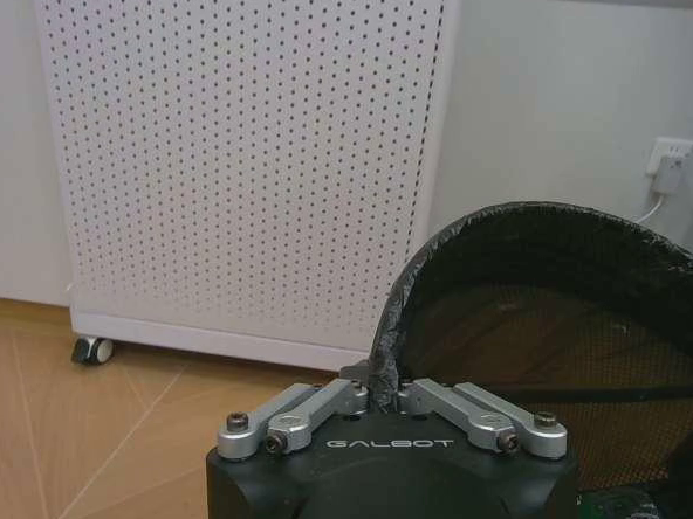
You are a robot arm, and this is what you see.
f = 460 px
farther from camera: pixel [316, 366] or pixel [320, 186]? pixel [316, 366]
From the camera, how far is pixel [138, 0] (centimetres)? 58.0
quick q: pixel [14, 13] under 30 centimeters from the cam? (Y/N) N
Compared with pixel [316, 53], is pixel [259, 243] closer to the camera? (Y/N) N
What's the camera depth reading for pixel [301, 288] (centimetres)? 68.8
